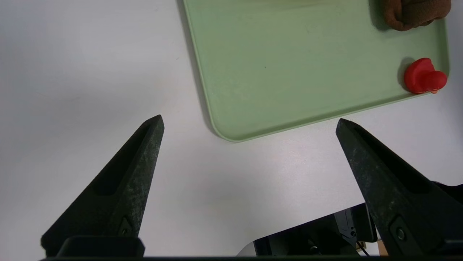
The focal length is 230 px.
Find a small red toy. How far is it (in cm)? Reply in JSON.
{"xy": [425, 80], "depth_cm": 32.9}
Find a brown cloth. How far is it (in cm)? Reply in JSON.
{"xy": [409, 13], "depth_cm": 30.9}
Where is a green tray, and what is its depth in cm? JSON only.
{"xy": [304, 61], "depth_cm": 32.2}
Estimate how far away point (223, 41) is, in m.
0.298
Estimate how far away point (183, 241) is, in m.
0.305
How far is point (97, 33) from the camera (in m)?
0.271
